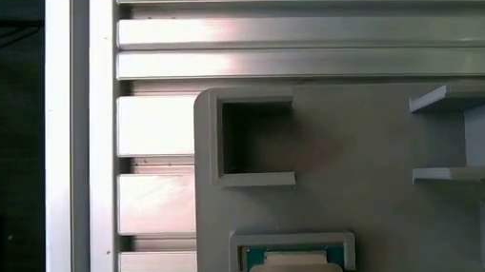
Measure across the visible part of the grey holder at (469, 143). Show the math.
Physical size ≈ 3.8 cm
Edge pixels: (467, 84), (471, 179)
Apparent size = √((471 − 467)² + (179 − 84)²) = 95 px
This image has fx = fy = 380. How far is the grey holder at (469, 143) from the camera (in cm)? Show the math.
Distance = focal length × physical size / apparent size = 380 × 3.8 / 95 = 15.2 cm
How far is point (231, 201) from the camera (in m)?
0.186
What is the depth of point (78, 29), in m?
0.195
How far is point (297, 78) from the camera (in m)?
0.195
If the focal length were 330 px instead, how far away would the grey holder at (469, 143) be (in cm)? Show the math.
Distance = focal length × physical size / apparent size = 330 × 3.8 / 95 = 13.2 cm
